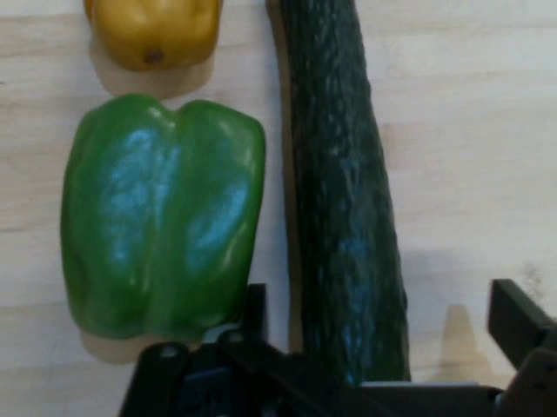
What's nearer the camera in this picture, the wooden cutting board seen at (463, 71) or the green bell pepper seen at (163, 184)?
The green bell pepper.
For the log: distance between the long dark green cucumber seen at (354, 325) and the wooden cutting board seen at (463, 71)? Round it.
About 0.15 m.
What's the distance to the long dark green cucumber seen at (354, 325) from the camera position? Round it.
About 0.18 m.
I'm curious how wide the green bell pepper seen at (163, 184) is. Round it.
About 0.06 m.
